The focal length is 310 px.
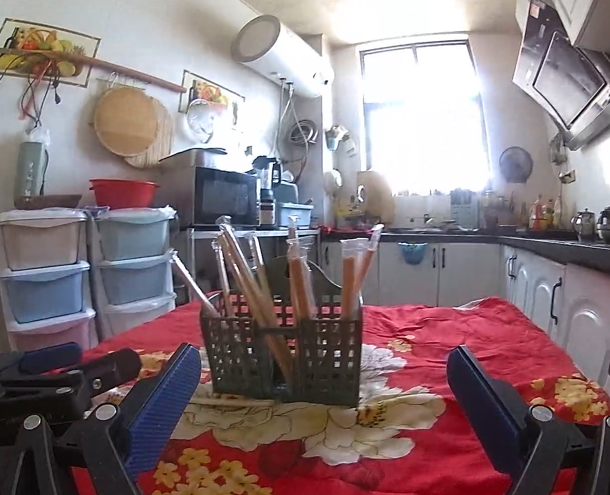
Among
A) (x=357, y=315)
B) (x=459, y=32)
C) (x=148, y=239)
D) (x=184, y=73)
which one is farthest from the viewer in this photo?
(x=459, y=32)

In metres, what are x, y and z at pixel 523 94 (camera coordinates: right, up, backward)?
(1.843, 1.363, -1.879)

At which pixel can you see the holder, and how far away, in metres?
[285,350], 0.309 metres

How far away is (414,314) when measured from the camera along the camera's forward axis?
24.06 inches

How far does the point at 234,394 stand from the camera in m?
0.319

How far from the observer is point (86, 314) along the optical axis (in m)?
0.819

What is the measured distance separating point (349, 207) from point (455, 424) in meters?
2.373

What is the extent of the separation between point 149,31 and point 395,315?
1.858m

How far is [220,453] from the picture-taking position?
0.219m

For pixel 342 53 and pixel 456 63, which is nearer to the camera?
pixel 456 63

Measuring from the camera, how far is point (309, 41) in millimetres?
2461

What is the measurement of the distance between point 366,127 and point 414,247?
1446mm

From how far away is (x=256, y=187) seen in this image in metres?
1.532

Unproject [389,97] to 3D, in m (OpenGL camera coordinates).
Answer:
(0.782, 1.445, -2.588)

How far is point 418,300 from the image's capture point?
191.1cm

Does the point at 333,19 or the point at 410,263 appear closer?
the point at 410,263

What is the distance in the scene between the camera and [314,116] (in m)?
2.451

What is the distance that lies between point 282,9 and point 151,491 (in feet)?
9.523
